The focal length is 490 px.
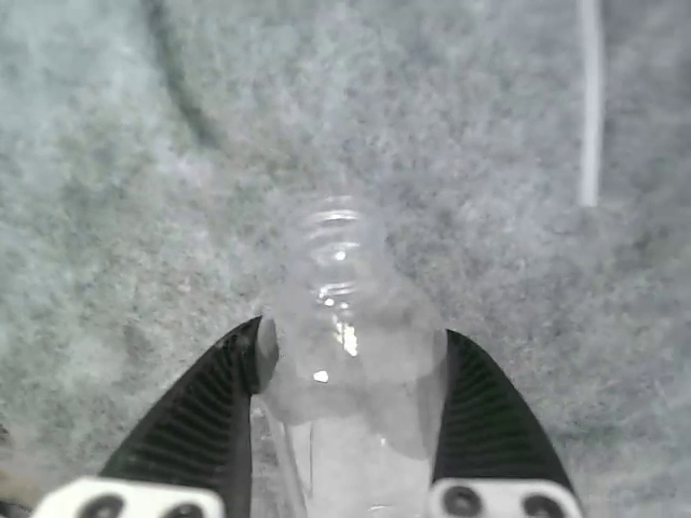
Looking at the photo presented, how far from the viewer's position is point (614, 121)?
109 mm

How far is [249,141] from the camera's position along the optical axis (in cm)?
11.4

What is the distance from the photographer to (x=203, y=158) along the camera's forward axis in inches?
4.52

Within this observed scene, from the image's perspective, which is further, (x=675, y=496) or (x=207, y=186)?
(x=675, y=496)

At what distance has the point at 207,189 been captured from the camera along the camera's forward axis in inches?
4.66

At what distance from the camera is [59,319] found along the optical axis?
0.451 feet

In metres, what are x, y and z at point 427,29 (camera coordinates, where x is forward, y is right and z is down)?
(0.103, 0.015, -0.048)

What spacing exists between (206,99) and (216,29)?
0.048ft

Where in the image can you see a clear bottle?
(340, 292)

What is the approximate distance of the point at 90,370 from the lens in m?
0.145

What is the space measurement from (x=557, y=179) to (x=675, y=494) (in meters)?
0.123

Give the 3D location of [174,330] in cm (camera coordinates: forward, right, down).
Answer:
(13.8, -5.1, 2.0)

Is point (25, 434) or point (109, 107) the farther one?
point (25, 434)

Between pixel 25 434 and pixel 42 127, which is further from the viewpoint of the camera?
pixel 25 434

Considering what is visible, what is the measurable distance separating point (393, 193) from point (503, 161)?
0.027m

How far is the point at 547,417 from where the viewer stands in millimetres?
149

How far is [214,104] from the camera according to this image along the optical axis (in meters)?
0.110

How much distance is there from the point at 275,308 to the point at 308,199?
3.0cm
